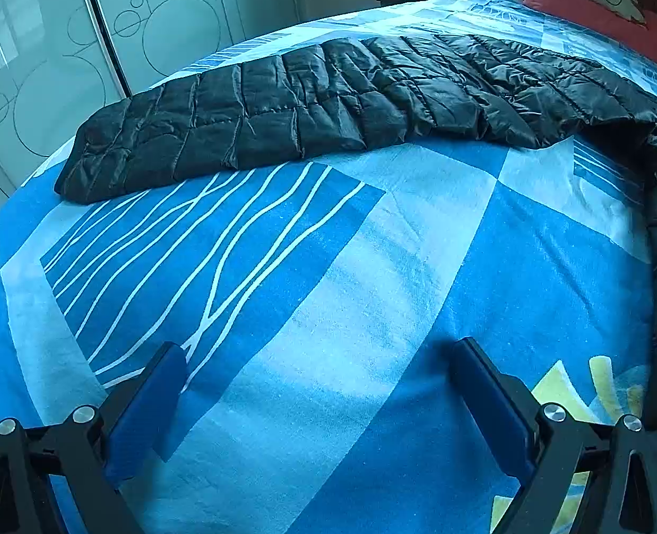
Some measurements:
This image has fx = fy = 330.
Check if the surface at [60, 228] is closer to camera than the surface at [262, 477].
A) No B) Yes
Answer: A)
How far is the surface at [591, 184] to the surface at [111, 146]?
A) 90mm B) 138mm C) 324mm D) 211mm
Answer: C)
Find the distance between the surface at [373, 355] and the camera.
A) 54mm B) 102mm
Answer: B)
